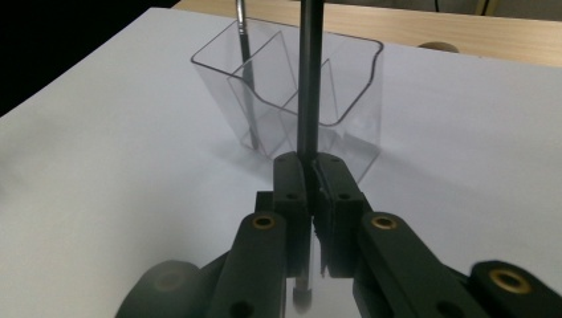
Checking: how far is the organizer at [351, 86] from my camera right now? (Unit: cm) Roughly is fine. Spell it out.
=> Twenty-one centimetres.
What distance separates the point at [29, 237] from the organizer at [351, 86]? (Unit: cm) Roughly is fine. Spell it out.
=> Thirty-four centimetres.
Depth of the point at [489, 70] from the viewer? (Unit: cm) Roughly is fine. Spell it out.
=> Twenty-six centimetres.
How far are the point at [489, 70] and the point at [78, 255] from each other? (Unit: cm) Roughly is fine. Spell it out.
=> Forty-one centimetres.
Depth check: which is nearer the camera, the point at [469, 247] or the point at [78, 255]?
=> The point at [469, 247].
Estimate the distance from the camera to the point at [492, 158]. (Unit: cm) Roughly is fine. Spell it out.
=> Twenty-one centimetres.
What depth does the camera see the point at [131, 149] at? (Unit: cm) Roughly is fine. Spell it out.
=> Thirty-three centimetres.
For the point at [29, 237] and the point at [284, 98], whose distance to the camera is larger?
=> The point at [29, 237].
